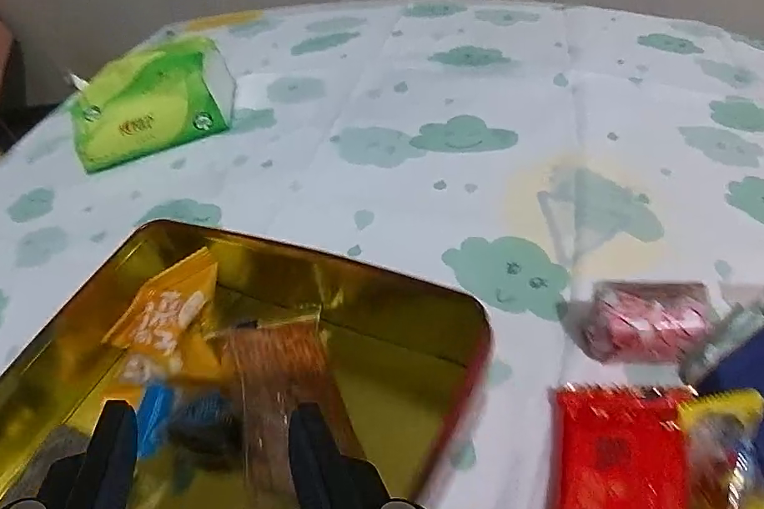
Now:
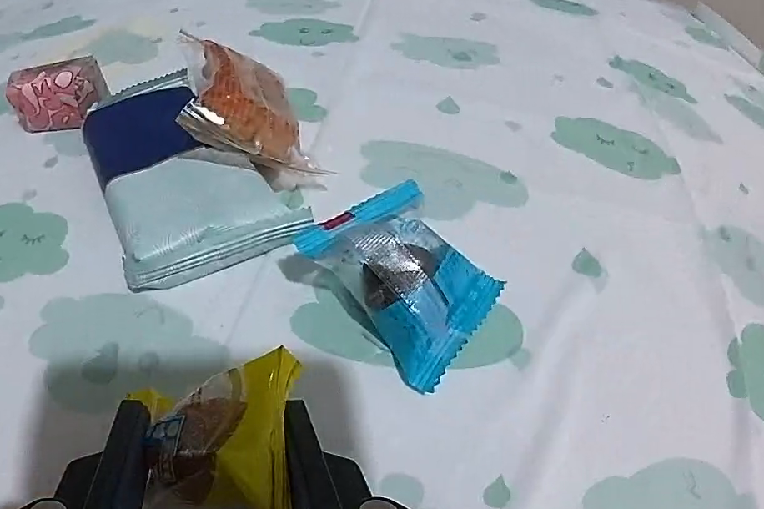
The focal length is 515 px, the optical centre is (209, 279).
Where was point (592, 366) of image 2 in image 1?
out of view
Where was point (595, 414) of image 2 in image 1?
out of view
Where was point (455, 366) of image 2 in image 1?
out of view
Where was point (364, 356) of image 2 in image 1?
out of view
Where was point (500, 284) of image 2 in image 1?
out of view
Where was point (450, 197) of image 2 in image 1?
out of view
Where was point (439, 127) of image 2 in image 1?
out of view
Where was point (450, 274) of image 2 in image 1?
out of view
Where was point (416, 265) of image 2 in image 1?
out of view
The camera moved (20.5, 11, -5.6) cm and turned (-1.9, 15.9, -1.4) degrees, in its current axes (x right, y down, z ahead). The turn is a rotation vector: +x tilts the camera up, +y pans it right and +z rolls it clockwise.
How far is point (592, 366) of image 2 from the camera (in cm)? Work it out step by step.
In image 1: out of view, so can't triangulate
Depth ≈ 12.1 cm
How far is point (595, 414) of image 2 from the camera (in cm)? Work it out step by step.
In image 1: out of view, so can't triangulate
Depth ≈ 11.2 cm
